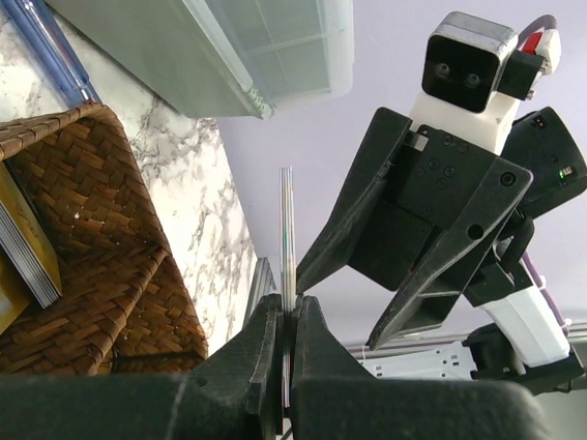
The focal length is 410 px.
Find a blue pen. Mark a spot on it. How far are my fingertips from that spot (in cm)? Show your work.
Where the fingertips would meet: pixel (291, 305), depth ≈ 14.9 cm
Blue pen: pixel (48, 47), depth ≈ 26.2 cm
Forward = object depth − fingertip depth = 26.2 − 14.9 = 11.3 cm
Right of the fingertips ≈ -16.5 cm
Down from the fingertips ≈ -15.4 cm
Straight-line distance = √(forward² + right² + down²) = √(11.3² + (-16.5)² + (-15.4)²) = 25.2 cm
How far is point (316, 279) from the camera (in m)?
0.222
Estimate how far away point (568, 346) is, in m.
0.465
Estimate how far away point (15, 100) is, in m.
0.248
